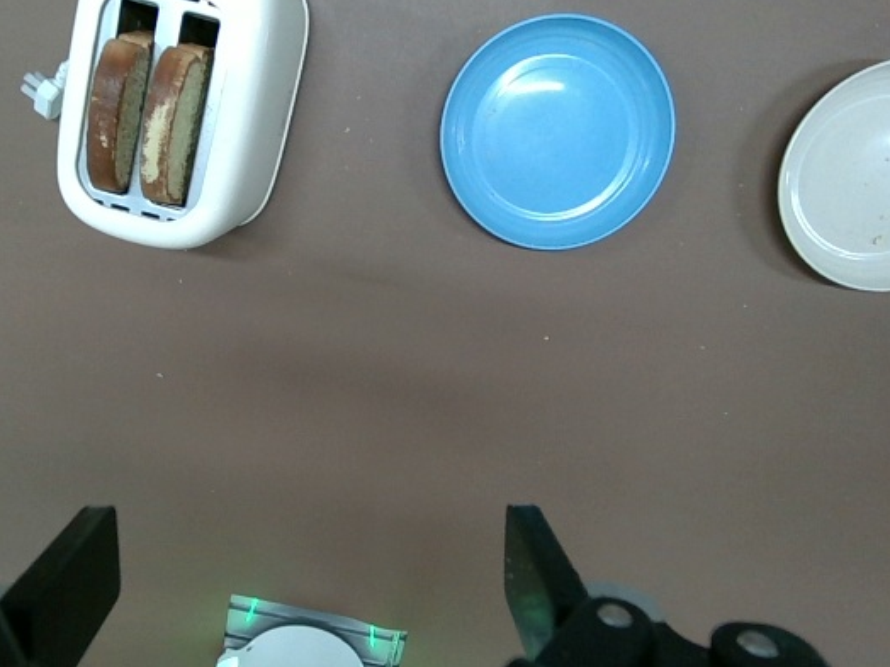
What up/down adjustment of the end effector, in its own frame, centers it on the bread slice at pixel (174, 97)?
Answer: up 15 centimetres
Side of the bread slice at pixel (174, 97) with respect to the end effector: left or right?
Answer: left
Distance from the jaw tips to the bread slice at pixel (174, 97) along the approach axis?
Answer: 25 centimetres
